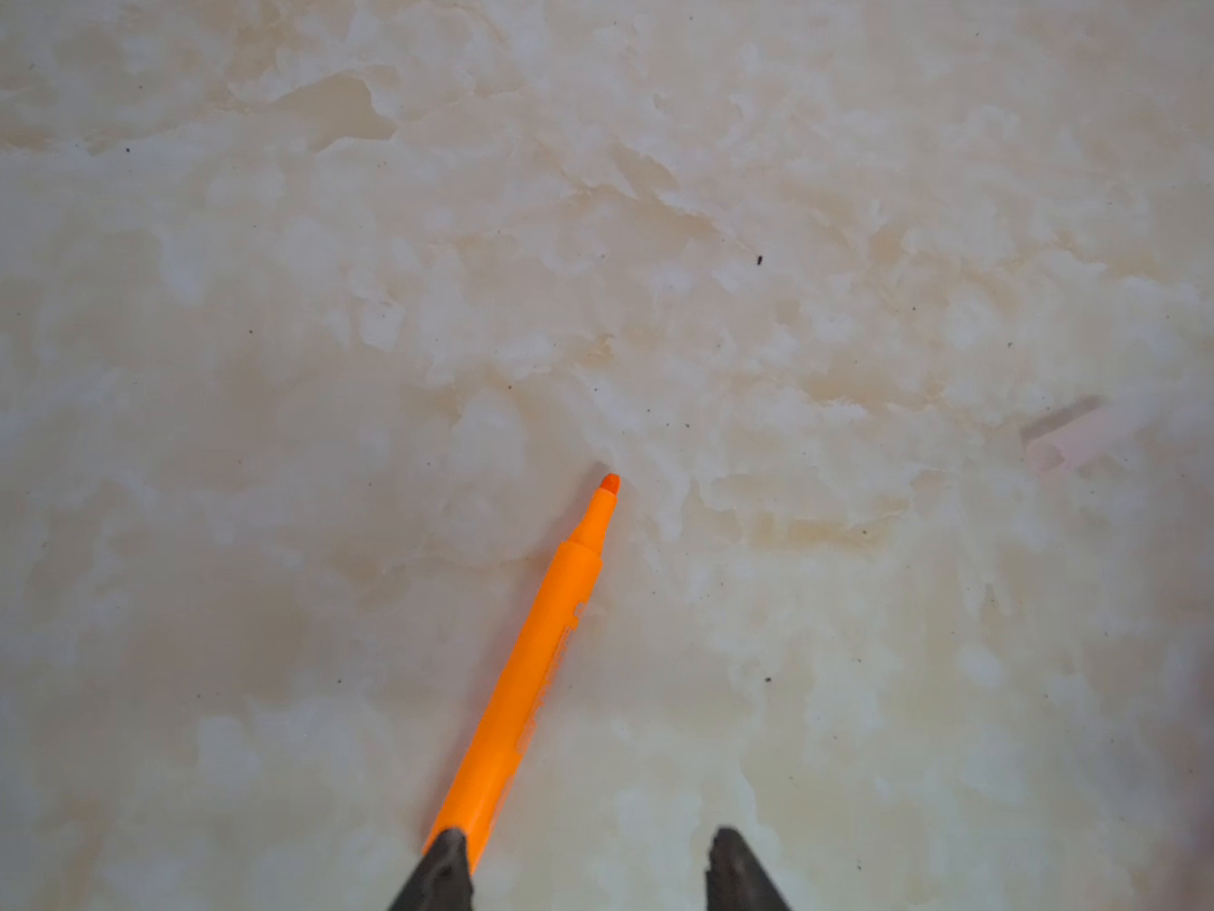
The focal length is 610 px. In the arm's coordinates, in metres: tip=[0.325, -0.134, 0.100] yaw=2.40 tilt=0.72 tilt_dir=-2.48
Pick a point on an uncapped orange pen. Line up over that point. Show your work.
Uncapped orange pen: pixel (529, 680)
Going straight down, the gripper lands at: (536, 775)
Offset right in the picture ≈ -0.004 m
Offset up in the picture ≈ 0.026 m
Picture right, in the arm's axes = (cos(yaw), sin(yaw)) = (cos(2.40), sin(2.40)) = (-0.737, 0.675)
Picture up, in the arm's axes = (-sin(yaw), cos(yaw)) = (-0.675, -0.737)
Move = offset right × picture right + offset up × picture up = -0.004 × (-0.737, 0.675) + 0.026 × (-0.675, -0.737) = (-0.015, -0.022) m
Target = tip + move = (0.325, -0.134) + (-0.015, -0.022) = (0.310, -0.156) m
Length of the move = √((-0.015)² + (-0.022)²) = 0.027 m
Already lined up (within 0.02 m)? 0.027 ≥ 0.02, so no
